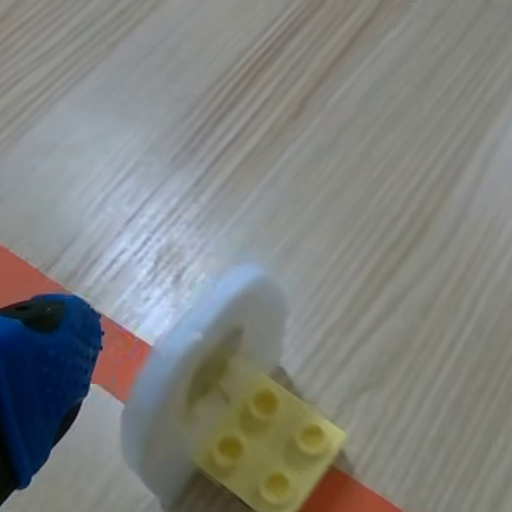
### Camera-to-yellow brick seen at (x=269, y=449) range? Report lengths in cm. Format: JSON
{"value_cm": 17.7}

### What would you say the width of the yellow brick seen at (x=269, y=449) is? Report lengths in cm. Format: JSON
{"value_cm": 3.4}

